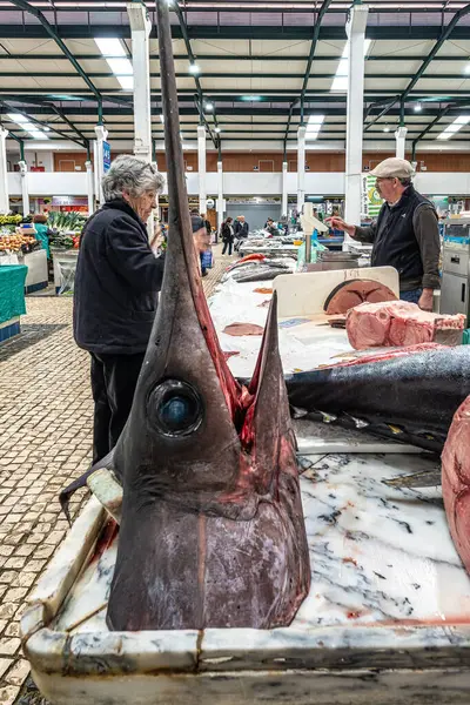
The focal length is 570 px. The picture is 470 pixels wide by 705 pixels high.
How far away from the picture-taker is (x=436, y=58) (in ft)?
53.2

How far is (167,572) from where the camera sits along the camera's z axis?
0.85 m

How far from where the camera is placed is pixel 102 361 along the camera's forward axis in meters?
2.80

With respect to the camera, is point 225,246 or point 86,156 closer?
point 225,246

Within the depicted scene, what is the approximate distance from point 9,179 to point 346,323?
3114 cm

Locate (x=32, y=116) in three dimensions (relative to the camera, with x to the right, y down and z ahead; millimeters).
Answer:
(-8892, -10335, 25062)

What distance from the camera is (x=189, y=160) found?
31.8m

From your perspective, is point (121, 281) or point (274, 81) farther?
point (274, 81)

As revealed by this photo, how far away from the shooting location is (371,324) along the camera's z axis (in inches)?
103

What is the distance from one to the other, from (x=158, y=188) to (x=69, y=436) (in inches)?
78.6

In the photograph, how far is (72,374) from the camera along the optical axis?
5.80 meters

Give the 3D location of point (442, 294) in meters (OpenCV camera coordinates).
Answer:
(2.11, -0.59, 5.82)

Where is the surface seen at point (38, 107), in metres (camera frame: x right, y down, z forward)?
(-8.06, -10.03, 23.39)

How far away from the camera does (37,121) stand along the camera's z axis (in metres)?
25.0

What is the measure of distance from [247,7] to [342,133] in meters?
15.2

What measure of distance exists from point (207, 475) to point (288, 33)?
16007 millimetres

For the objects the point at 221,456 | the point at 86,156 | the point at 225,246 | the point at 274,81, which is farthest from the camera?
the point at 86,156

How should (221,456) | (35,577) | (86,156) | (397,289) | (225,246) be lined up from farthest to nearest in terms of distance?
1. (86,156)
2. (225,246)
3. (397,289)
4. (35,577)
5. (221,456)

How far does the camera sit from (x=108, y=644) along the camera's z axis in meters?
0.75

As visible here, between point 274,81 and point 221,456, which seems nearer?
point 221,456

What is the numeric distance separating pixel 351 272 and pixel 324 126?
24.4 meters

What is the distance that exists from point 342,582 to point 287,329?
7.73 feet

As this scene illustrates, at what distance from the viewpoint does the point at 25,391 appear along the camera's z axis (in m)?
5.16
